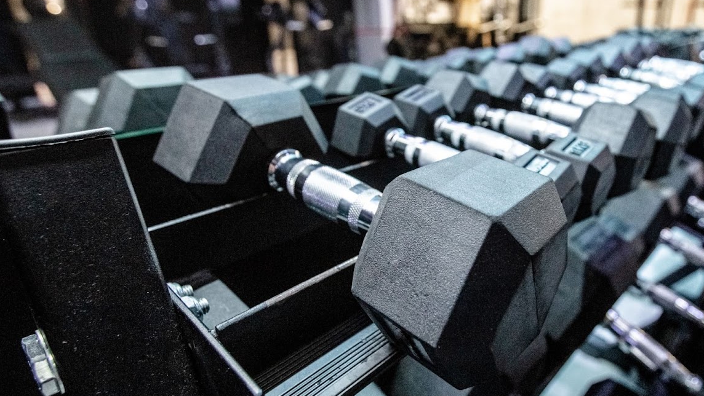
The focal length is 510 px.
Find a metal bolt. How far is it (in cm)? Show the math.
Position in the image: (42, 364)
Opposite edges: (31, 334), (54, 395)
Size in the image = √((54 - 31)² + (395 - 334)²) = 65 px
Real size ≈ 2.8 cm
Depth = focal length · real size / size in the image = 510 · 2.8 / 65 = 22.0 cm
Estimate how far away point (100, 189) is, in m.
0.23
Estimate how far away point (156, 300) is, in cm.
23.6
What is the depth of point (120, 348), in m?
0.23
